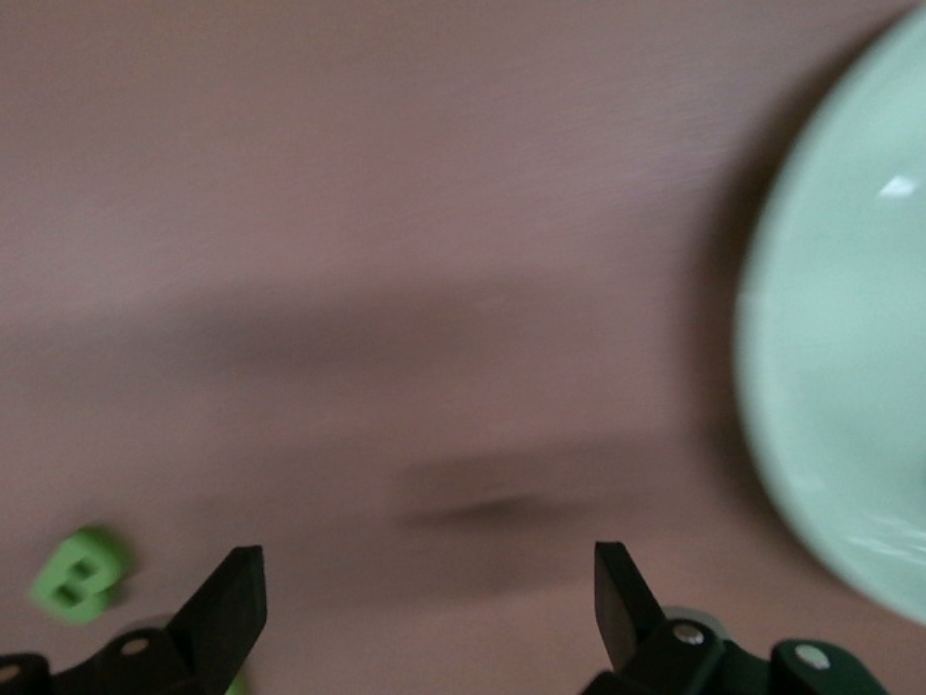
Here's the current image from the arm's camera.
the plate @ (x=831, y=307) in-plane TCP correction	right 12.3 cm and up 7.1 cm
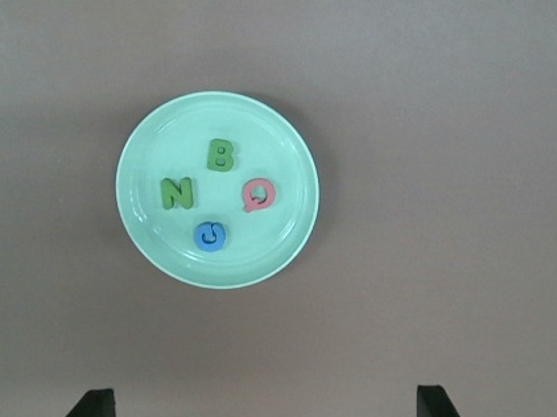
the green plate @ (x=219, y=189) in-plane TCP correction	left 6.7 cm and up 4.0 cm
